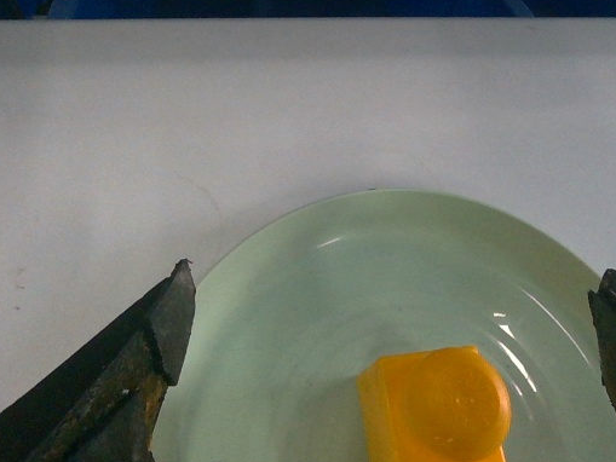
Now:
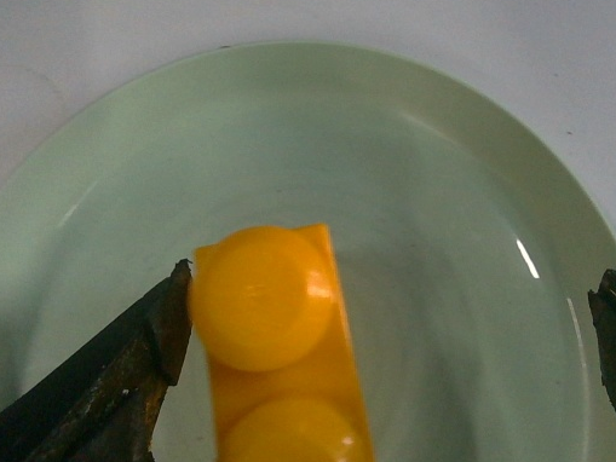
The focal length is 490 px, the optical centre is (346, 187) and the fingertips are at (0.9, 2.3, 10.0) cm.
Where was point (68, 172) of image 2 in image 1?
[232, 281]
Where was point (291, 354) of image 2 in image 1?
[484, 450]
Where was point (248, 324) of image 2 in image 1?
[460, 425]
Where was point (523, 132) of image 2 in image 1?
[585, 268]
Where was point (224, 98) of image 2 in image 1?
[357, 231]
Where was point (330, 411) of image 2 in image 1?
out of view
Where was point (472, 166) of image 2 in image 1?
[550, 300]
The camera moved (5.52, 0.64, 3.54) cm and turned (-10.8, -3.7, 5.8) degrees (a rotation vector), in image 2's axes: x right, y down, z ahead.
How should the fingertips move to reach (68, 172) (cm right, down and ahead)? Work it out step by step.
Same point in image 1: (232, 281)
Lens distortion: small
Without the rotation = (232, 281) rotated by (10.8, 3.7, -5.8) degrees = (272, 196)
Disparity in x = 272 - 68 = 204 px
Pixels from centre = 272 - 346 = -74 px
Depth = (focal length * move right - pixels from centre * move ahead) / disparity = (490 * 5.52 - (-74) * 3.54) / 204 = (2704.8 - (-261.96)) / 204 = 2966.76 / 204 = 14.5 cm
Right of the camera = (x - centre x) * depth / focal length = (68 - 346) * 14.5 / 490 = -8.2 cm
Down from the camera = (y - centre y) * depth / focal length = (172 - 187) * 14.5 / 490 = -0.4 cm
Offset = (right, down, depth) - fingertips = (-8.2, -0.4, 14.5) - (0.9, 2.3, 10.0) = (-9.1, -2.7, 4.5) cm
If I closed now, would that point be between the fingertips? no
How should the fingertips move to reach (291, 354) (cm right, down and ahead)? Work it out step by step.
Same point in image 1: (484, 450)
Lens distortion: small
Without the rotation = (484, 450) rotated by (10.8, 3.7, -5.8) degrees = (527, 330)
Disparity in x = 527 - 291 = 236 px
Pixels from centre = 527 - 346 = 181 px
Depth = (focal length * move right - pixels from centre * move ahead) / disparity = (490 * 5.52 - 181 * 3.54) / 236 = (2704.8 - 640.74) / 236 = 2064.06 / 236 = 8.7 cm
Right of the camera = (x - centre x) * depth / focal length = (291 - 346) * 8.7 / 490 = -1.0 cm
Down from the camera = (y - centre y) * depth / focal length = (354 - 187) * 8.7 / 490 = 3.0 cm
Offset = (right, down, depth) - fingertips = (-1.0, 3.0, 8.7) - (0.9, 2.3, 10.0) = (-1.9, 0.7, -1.3) cm
If I closed now, would that point be between the fingertips? yes
